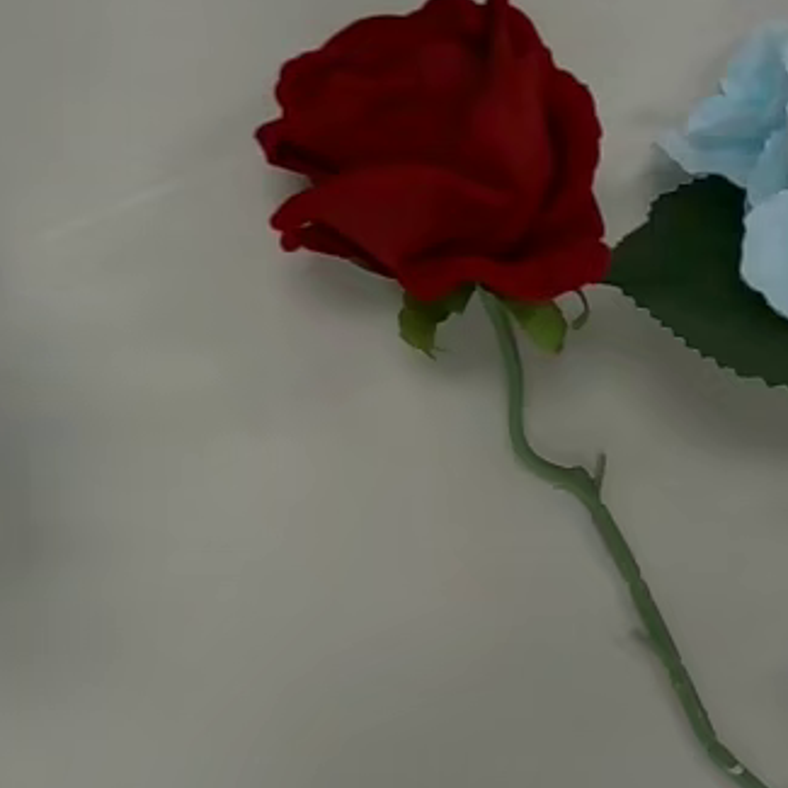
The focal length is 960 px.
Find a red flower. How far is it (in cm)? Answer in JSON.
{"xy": [442, 146], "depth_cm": 21.0}
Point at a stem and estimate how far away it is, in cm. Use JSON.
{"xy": [583, 486], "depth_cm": 29.5}
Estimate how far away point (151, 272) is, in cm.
25.7
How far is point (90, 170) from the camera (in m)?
0.250
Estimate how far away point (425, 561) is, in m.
0.288
